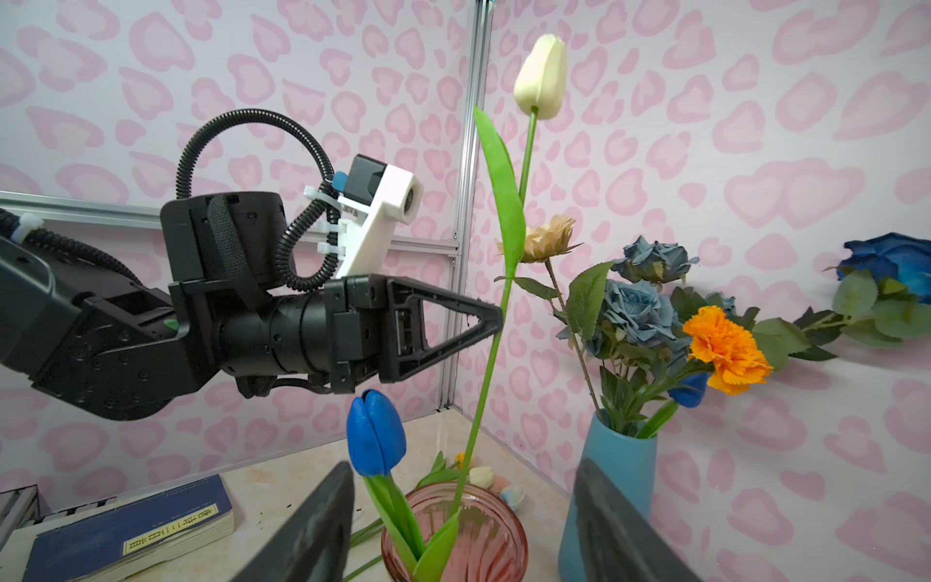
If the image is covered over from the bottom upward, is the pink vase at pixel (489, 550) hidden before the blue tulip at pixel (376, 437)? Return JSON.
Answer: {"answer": "yes"}
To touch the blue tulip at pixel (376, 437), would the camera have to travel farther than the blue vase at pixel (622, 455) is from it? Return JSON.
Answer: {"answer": "no"}
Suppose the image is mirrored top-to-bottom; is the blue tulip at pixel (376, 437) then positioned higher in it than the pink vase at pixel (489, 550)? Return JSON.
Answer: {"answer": "no"}
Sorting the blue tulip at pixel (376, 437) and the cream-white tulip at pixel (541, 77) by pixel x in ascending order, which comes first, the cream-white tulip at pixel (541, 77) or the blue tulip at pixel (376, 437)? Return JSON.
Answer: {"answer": "the blue tulip"}
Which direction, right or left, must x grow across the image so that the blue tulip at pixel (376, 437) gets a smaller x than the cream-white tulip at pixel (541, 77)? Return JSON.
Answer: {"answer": "right"}
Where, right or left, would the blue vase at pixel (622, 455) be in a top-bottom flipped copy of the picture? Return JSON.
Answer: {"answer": "right"}
